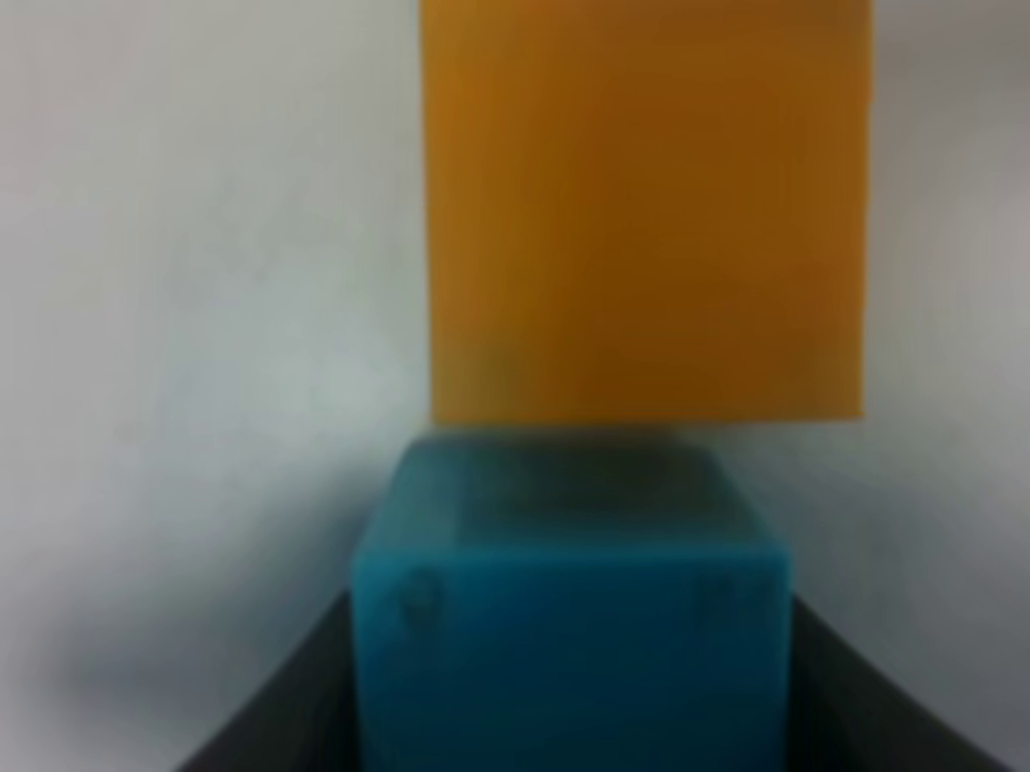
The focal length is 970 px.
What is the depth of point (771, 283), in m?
0.09
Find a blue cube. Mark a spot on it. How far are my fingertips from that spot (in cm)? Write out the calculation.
Where the fingertips would meet: at (549, 640), depth: about 12.0 cm
Blue cube: at (572, 595), depth: about 8.7 cm
Ahead = object depth - fingertip depth = 8.7 - 12.0 = -3.3 cm
Right of the fingertips: about 0.1 cm
Down from the fingertips: about -1.2 cm
Distance = sqrt(ahead^2 + right^2 + down^2) = sqrt((-3.3)^2 + 0.1^2 + (-1.2)^2) = 3.5 cm
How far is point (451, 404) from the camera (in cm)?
8.9
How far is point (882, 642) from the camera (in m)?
0.12
